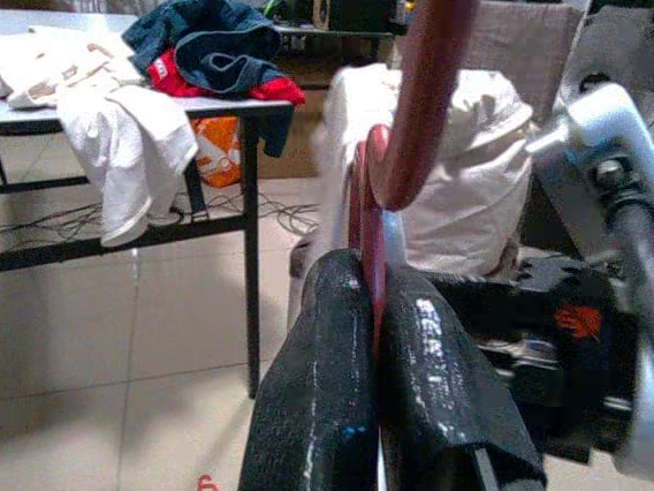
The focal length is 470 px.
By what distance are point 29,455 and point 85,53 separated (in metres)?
0.76

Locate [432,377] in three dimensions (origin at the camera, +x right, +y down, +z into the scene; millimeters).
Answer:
(14, 17, 62)

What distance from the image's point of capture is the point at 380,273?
0.08 metres

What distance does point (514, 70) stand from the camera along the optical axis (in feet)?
3.35

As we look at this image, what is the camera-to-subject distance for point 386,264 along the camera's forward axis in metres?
0.09

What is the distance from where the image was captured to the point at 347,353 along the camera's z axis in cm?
6.5

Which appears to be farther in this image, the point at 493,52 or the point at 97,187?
the point at 493,52

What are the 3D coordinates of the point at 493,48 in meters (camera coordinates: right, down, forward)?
(0.372, -0.440, 1.036)

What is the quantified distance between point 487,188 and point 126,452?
2.805 ft

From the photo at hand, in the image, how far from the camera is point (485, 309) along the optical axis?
14.0 centimetres

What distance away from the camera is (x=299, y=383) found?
62 millimetres

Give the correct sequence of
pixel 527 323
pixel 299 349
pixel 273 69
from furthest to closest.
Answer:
1. pixel 273 69
2. pixel 527 323
3. pixel 299 349

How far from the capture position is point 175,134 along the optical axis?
670 mm

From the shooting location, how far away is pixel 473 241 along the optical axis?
83.0cm

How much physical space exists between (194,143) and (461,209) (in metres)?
0.45

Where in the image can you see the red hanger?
(421, 91)

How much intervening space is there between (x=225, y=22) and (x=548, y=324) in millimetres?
798

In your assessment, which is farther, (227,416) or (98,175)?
(227,416)
